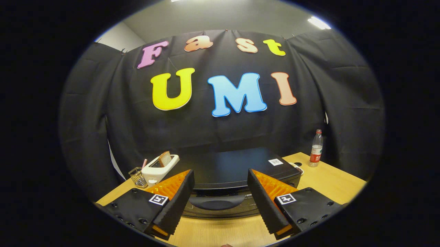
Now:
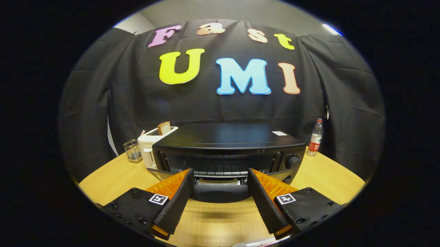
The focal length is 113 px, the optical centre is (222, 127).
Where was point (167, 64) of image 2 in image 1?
[159, 88]
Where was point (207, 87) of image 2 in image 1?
[202, 110]
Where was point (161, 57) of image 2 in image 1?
[151, 80]
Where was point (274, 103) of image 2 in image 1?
[271, 118]
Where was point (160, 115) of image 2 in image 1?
[159, 142]
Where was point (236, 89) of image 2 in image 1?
[231, 109]
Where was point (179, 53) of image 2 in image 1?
[169, 74]
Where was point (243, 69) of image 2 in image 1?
[236, 86]
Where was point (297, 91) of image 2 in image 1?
[294, 101]
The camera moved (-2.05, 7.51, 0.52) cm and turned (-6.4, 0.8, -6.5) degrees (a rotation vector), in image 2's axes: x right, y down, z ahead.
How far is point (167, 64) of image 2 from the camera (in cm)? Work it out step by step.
Same point in image 1: (159, 88)
Lens distortion: too large to triangulate
Depth by eye ≈ 59.5 cm
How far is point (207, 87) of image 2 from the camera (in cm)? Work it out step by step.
Same point in image 1: (202, 110)
Lens distortion: too large to triangulate
Depth by eye ≈ 64.4 cm
